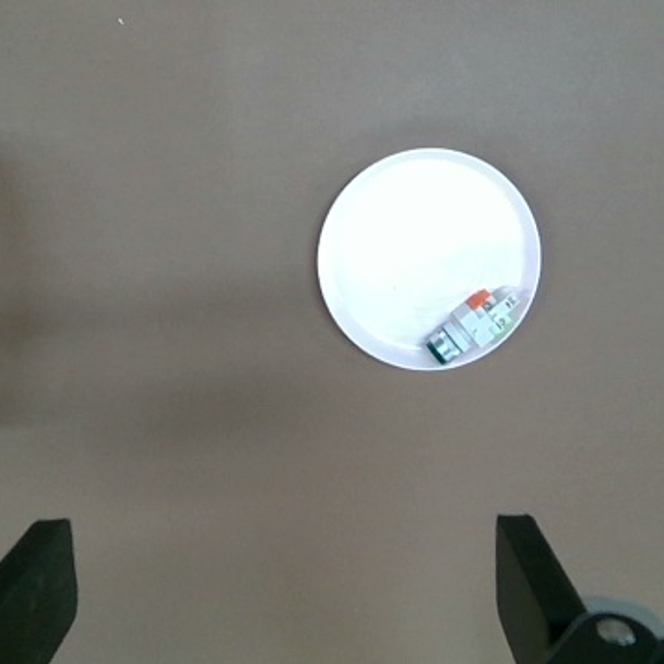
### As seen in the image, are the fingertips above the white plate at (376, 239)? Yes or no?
no

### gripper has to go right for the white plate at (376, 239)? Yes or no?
yes

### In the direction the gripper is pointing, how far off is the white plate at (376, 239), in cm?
44.4

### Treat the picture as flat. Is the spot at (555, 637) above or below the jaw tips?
below

